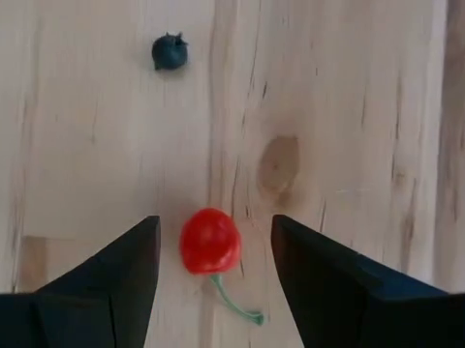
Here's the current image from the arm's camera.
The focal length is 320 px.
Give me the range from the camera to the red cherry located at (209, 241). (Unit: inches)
About 4.4 inches
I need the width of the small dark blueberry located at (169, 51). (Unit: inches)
About 0.6 inches
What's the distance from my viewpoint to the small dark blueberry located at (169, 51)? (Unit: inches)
About 5.0 inches
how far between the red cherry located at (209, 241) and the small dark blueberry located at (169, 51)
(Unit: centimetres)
About 7.7 centimetres
